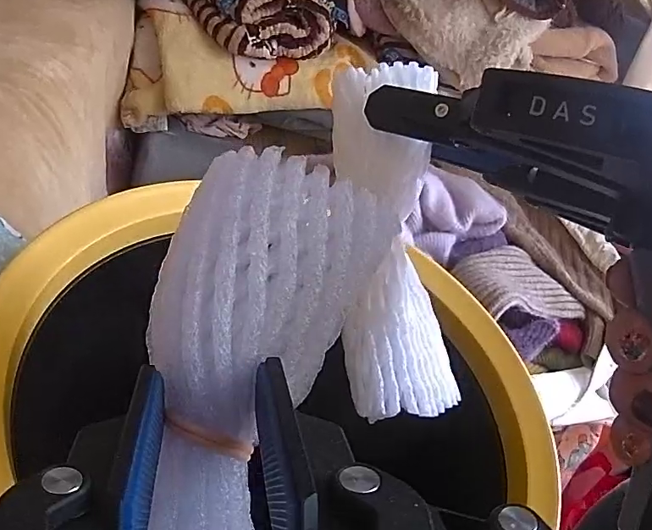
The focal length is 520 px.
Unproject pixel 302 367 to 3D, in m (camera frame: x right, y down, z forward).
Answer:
(-0.005, 0.024, 0.123)

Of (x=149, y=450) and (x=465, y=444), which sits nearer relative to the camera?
(x=149, y=450)

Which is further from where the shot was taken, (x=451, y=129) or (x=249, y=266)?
(x=451, y=129)

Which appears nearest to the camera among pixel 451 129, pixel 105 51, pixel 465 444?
pixel 451 129

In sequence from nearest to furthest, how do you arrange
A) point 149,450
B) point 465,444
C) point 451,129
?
point 149,450 < point 451,129 < point 465,444

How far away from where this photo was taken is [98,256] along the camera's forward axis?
227 mm

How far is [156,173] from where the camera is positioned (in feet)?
2.358

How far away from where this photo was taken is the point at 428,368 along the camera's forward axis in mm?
197

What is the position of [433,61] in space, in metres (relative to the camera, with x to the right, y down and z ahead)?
(0.177, -0.305, 0.747)

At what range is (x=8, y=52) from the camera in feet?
1.251

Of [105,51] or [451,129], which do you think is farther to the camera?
[105,51]

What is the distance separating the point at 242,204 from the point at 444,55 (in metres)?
0.708

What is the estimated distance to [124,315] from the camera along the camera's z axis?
233mm

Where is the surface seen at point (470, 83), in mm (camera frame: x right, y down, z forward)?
(227, -265, 731)

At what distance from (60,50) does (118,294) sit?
336 millimetres

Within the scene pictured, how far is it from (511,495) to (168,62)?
0.664m

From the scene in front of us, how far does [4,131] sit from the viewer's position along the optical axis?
310mm

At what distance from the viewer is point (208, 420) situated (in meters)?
0.112

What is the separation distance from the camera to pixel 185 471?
0.110m

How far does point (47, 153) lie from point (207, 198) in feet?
0.954

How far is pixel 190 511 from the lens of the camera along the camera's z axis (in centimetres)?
10.8

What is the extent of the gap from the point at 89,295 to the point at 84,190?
0.227 meters

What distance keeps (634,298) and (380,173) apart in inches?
4.34
